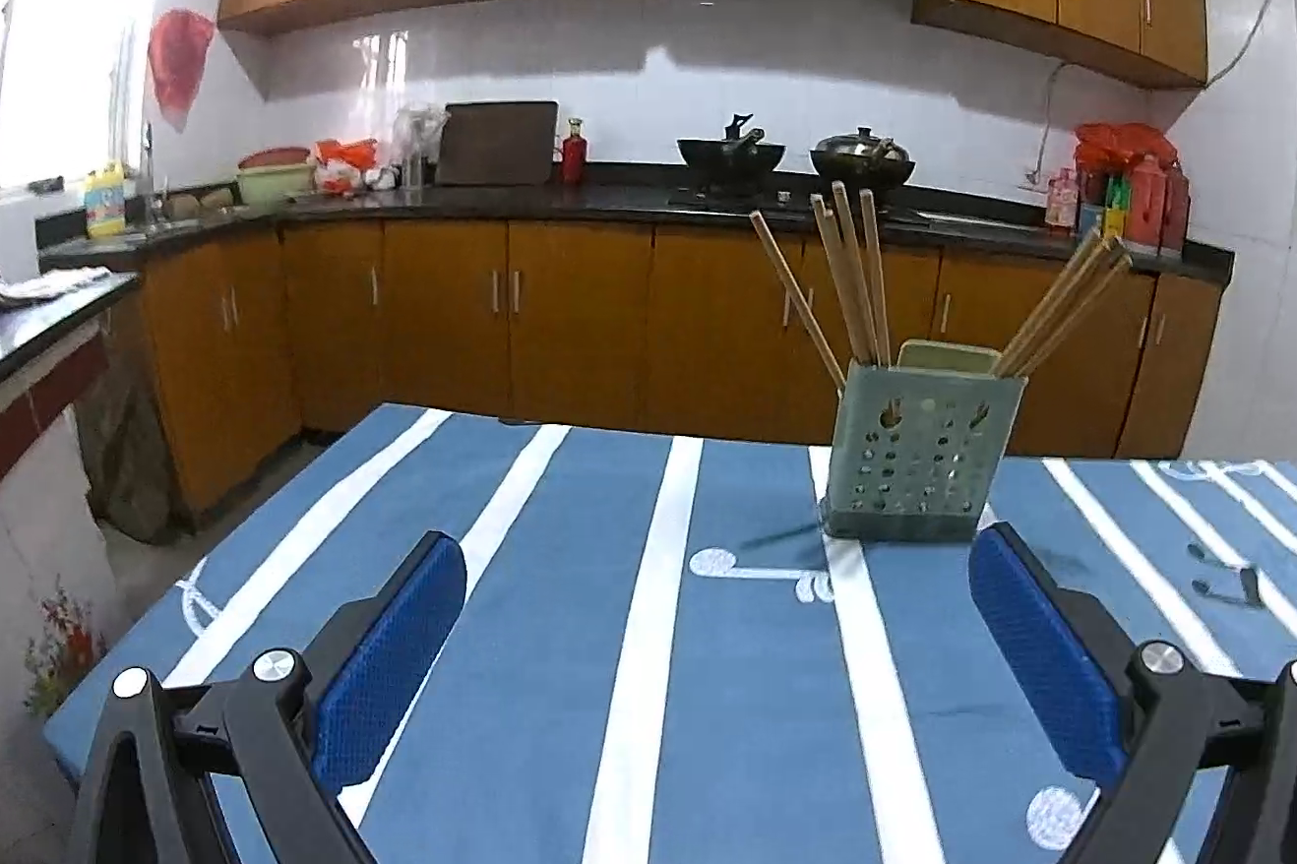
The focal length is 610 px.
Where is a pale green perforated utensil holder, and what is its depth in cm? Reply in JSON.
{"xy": [919, 427], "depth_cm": 41.4}
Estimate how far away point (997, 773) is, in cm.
23.5
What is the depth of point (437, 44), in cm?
180.8
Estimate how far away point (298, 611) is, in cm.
29.2
